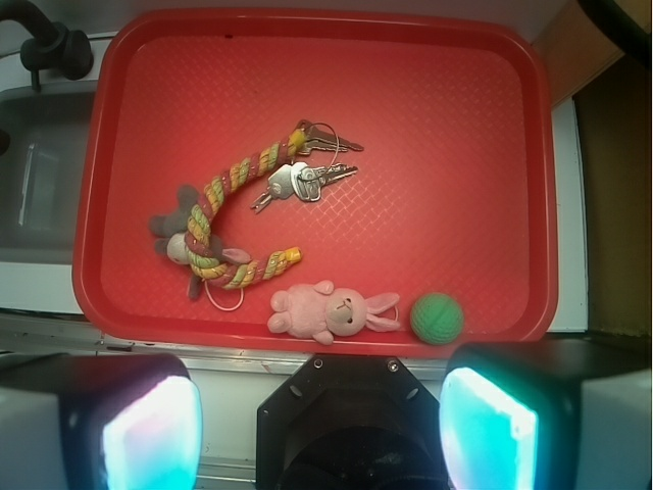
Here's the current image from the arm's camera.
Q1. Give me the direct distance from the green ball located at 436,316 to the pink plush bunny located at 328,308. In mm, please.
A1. 85 millimeters.

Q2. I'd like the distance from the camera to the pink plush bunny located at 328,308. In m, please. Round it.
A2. 0.27 meters.

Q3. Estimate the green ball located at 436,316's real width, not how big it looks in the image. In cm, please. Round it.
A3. 4 centimeters.

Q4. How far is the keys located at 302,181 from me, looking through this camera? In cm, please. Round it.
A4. 29 centimeters.

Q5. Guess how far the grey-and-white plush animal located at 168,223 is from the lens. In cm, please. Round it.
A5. 27 centimeters.

